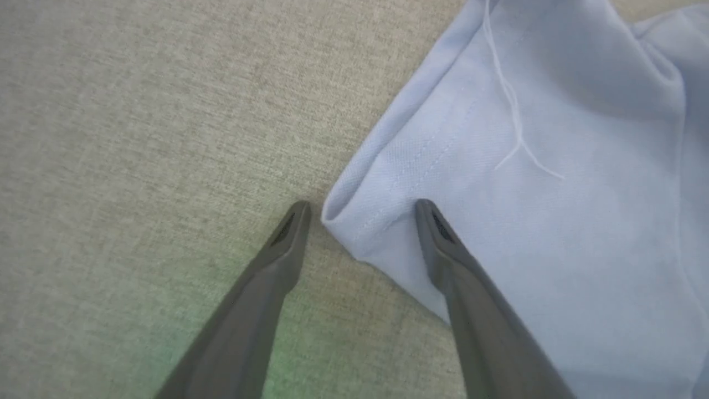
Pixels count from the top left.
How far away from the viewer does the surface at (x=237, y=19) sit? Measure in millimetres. 110 mm.
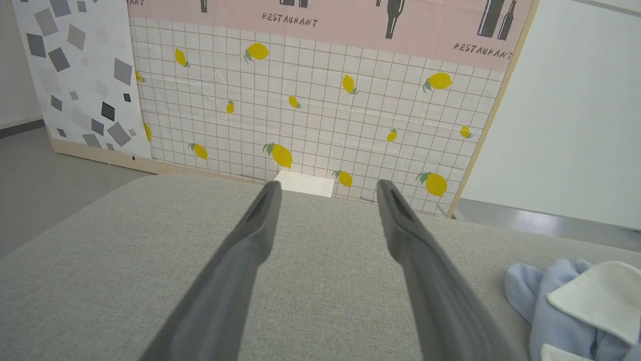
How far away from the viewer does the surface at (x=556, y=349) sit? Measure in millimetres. 198 mm.
